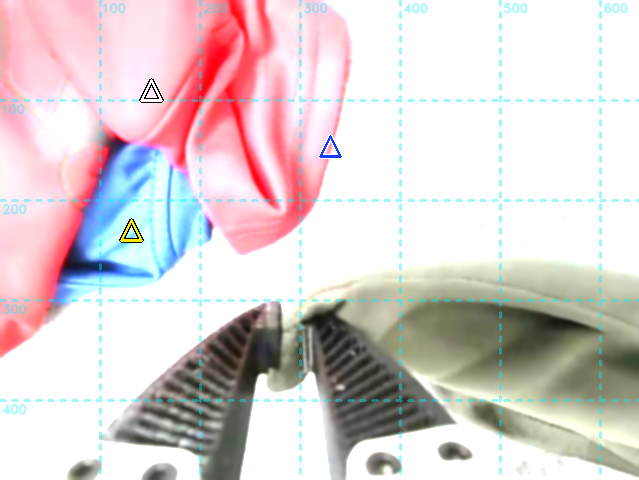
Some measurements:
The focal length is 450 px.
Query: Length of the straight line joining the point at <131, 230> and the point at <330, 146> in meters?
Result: 0.083
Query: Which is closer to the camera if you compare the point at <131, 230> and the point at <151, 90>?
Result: point at <151, 90>
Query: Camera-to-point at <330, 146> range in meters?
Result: 0.174
